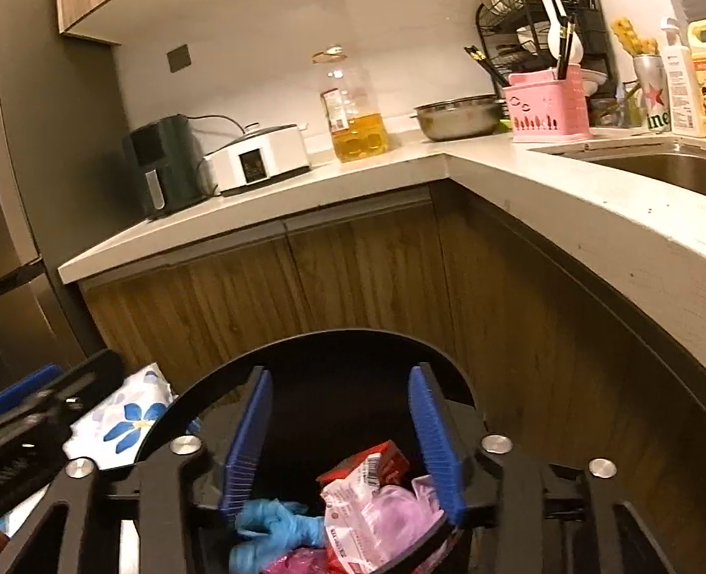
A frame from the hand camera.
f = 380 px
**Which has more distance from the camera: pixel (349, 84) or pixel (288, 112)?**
pixel (288, 112)

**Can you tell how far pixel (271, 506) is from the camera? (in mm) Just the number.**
301

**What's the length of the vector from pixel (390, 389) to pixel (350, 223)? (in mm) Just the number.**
470

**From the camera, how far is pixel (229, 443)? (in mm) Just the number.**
85

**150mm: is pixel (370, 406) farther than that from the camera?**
Yes.

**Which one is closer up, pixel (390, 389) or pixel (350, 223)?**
pixel (390, 389)

